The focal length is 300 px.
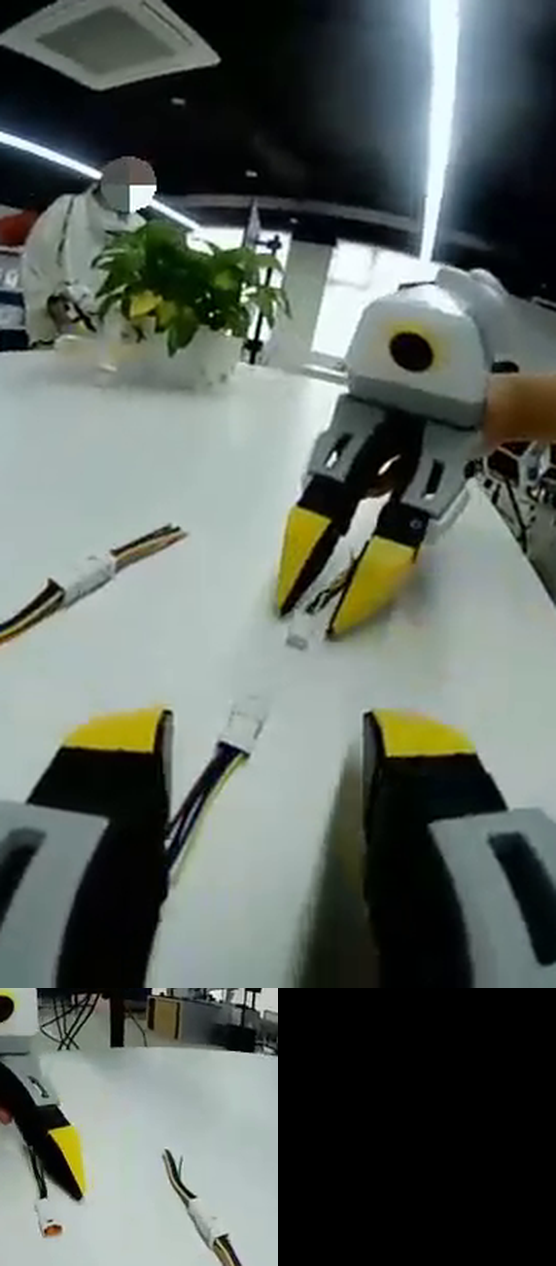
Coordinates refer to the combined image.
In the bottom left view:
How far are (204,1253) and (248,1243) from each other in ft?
0.108

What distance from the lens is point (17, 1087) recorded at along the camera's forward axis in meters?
0.211

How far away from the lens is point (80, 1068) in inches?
17.62

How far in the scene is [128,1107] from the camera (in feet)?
1.071

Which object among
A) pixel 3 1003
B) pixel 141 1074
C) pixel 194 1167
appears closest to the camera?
pixel 3 1003

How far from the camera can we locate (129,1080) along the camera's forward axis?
0.411 m

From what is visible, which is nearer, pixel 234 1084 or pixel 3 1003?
pixel 3 1003

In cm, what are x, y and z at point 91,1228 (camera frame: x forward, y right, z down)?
(16.5, -2.6, 5.7)

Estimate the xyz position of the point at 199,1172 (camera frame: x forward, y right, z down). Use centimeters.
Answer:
(23.0, 4.8, 3.3)

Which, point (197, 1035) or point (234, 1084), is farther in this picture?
point (197, 1035)

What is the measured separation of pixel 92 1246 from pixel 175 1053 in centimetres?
51.6

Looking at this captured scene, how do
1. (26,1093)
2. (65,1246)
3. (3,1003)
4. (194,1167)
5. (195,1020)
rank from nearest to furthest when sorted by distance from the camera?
(65,1246) → (3,1003) → (26,1093) → (194,1167) → (195,1020)

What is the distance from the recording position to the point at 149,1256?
152 mm

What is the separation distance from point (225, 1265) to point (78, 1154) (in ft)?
0.378

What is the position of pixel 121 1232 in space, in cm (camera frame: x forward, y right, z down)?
(16.5, -0.9, 5.9)

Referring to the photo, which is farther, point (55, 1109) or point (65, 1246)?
point (55, 1109)

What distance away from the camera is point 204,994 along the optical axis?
5.055 meters

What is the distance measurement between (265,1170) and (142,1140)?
0.112 metres

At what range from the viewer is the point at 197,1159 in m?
0.247

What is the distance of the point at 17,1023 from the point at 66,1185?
0.404ft

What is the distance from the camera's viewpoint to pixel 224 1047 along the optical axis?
4795mm

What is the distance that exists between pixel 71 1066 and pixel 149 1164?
280 mm

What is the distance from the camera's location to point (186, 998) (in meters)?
4.772
